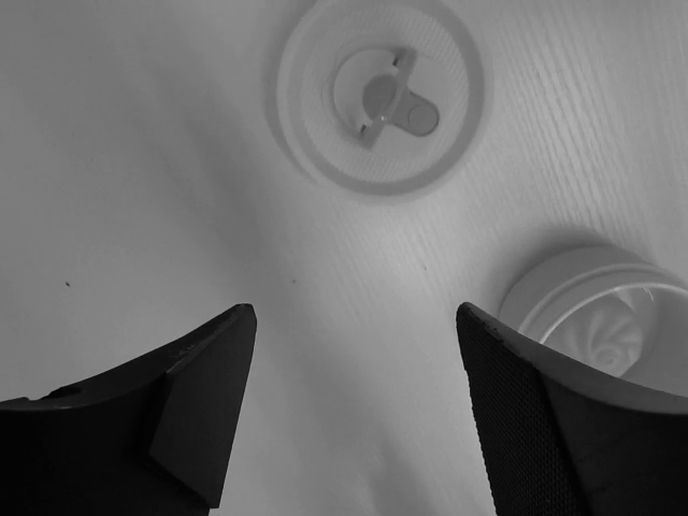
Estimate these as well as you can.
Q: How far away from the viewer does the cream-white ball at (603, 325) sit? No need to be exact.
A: ~24 cm.
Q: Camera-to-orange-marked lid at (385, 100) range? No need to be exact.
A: ~21 cm.
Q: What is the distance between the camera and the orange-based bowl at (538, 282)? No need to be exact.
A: ~25 cm.
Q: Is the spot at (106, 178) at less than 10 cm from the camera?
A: No.
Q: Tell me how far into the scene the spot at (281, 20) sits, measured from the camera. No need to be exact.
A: ~22 cm.
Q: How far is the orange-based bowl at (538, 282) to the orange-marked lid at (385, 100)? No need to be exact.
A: ~14 cm.
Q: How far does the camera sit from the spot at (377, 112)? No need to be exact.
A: ~22 cm.
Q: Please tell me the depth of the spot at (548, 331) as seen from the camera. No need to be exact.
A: ~23 cm.
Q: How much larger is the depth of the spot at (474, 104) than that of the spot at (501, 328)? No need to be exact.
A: ~11 cm.
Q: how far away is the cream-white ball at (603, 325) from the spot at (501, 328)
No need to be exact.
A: ~16 cm.
